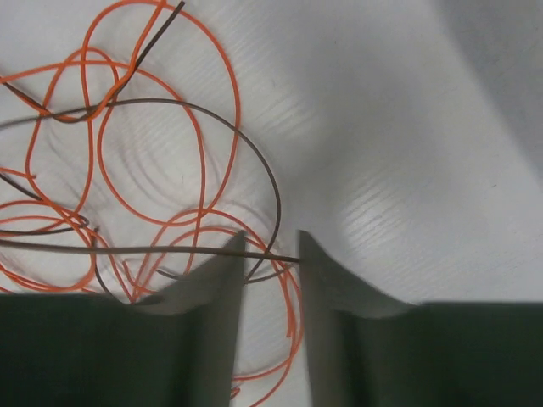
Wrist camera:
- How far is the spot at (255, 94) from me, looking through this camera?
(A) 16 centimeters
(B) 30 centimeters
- A
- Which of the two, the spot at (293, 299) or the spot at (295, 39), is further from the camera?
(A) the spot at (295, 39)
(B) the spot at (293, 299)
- B
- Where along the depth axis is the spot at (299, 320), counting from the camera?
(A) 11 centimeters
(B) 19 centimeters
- B
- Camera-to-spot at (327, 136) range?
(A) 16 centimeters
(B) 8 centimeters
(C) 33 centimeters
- A
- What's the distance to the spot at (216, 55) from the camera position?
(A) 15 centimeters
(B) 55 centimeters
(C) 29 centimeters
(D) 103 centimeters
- A
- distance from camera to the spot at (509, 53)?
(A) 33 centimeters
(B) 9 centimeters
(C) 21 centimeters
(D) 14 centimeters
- D
